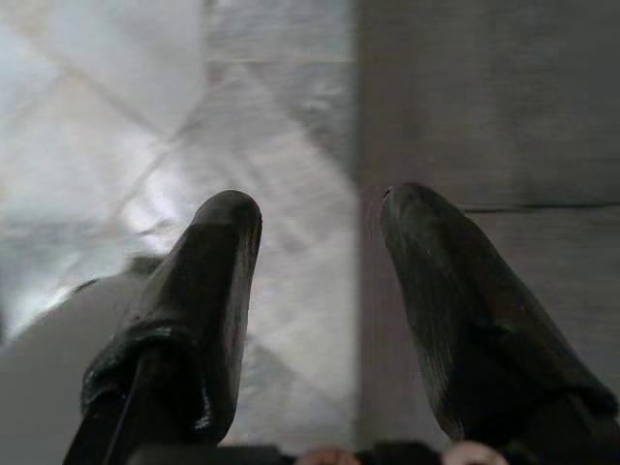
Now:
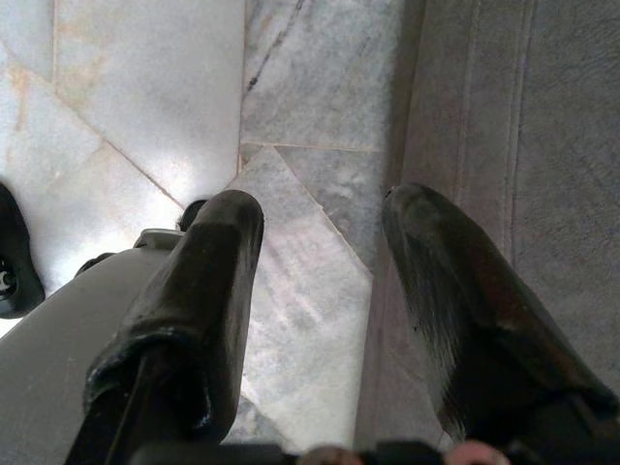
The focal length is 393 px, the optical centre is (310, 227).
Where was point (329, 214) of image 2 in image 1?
[308, 129]
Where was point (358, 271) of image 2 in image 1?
[346, 187]
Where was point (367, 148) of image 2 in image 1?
[340, 59]
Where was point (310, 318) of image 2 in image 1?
[299, 240]
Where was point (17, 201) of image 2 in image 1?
out of view
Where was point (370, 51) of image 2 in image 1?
out of view
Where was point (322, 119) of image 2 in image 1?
[290, 31]
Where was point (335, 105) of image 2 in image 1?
[303, 15]
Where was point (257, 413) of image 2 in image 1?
[256, 347]
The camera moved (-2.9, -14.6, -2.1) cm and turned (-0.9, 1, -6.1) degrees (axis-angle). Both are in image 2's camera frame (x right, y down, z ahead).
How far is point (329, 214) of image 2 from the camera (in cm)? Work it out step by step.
Same point in image 1: (308, 129)
Lens distortion: small
With the camera's turn undone = (308, 129) rotated by (0.9, -1, 6.1) degrees = (312, 122)
Parallax in y = 122 - 214 = -92 px
Pixels from centre = 122 - 227 = -105 px
Depth = (focal length * move down - pixels from centre * move ahead) / parallax = (393 * (-14.6) - (-105) * (-2.1)) / (-92) = (-5737.8 - 220.5) / (-92) = -5958.3 / (-92) = 64.8 cm
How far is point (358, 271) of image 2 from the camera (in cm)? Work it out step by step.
Same point in image 1: (346, 187)
Lens distortion: small
With the camera's turn undone = (346, 187) rotated by (0.9, -1, 6.1) degrees = (344, 185)
Parallax in y = 185 - 271 = -86 px
Pixels from centre = 185 - 227 = -42 px
Depth = (focal length * move down - pixels from centre * move ahead) / parallax = (393 * (-14.6) - (-42) * (-2.1)) / (-86) = (-5737.8 - 88.2) / (-86) = -5826 / (-86) = 67.7 cm
